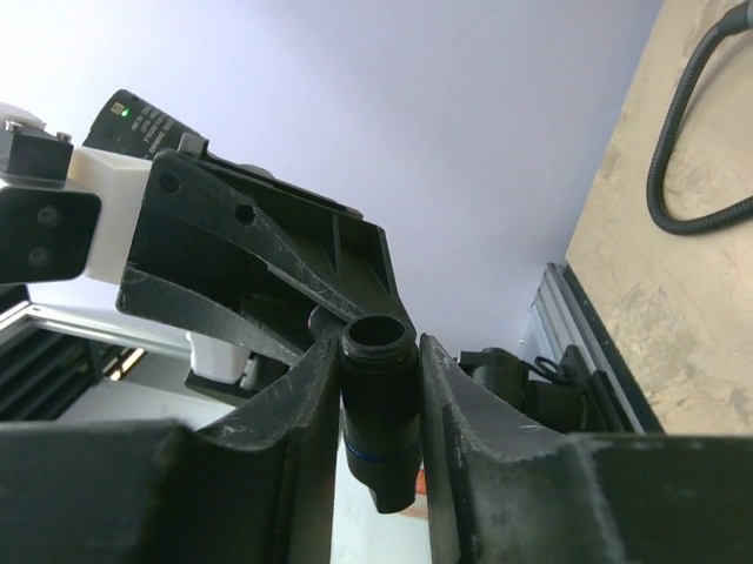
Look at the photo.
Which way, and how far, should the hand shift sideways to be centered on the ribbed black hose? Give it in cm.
25.9 cm right
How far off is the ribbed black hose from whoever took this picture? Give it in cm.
34.8 cm
